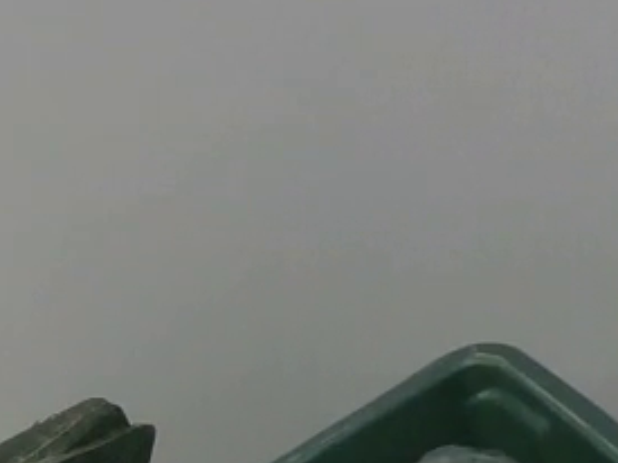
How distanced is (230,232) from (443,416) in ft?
0.408

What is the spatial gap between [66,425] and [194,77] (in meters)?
0.282

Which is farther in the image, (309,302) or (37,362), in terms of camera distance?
(309,302)

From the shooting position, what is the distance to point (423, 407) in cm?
36.5

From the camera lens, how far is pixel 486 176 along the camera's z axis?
1.507 feet

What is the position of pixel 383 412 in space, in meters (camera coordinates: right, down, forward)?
(0.028, 0.068, 0.364)

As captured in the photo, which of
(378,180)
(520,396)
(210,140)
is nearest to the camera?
(520,396)

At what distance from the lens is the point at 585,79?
459mm

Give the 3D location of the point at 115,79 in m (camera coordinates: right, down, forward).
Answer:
(-0.072, -0.057, 0.389)

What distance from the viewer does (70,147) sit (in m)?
0.392

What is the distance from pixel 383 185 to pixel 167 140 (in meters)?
0.099

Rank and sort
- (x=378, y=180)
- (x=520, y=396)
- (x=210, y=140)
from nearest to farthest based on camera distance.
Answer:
(x=520, y=396)
(x=210, y=140)
(x=378, y=180)

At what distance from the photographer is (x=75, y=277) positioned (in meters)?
0.410

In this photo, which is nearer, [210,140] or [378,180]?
[210,140]

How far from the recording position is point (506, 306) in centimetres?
48.7

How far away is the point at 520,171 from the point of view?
1.523 feet

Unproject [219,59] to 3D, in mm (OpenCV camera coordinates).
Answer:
(-34, -67, 400)

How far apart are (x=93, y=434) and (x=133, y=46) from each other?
0.903 feet

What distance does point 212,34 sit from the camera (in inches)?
15.56

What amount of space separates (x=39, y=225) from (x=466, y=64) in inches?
7.59

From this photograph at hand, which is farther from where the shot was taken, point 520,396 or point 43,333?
point 43,333

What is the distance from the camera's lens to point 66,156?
39.2 centimetres

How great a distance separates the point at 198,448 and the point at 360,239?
0.400 ft
